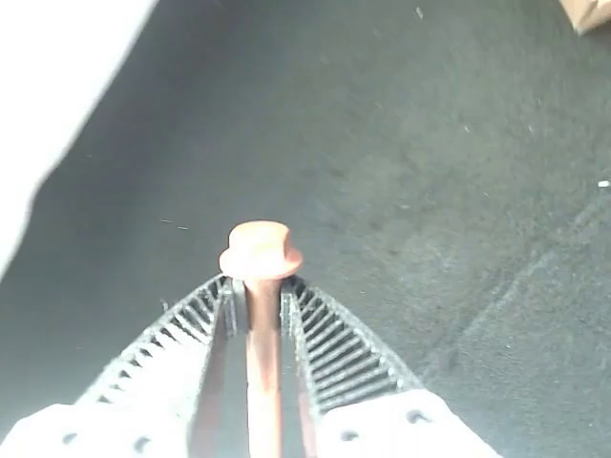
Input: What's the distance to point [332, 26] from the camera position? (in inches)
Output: Point [332, 26] sits about 9.8 inches away.
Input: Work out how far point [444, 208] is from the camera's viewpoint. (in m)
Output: It's 0.230 meters away.
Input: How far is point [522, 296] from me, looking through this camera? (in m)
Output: 0.218 meters.
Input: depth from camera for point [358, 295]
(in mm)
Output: It's 246 millimeters away.
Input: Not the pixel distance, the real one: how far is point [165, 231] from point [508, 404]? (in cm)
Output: Around 22.4 centimeters.
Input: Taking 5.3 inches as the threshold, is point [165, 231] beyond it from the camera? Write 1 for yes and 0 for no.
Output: 1
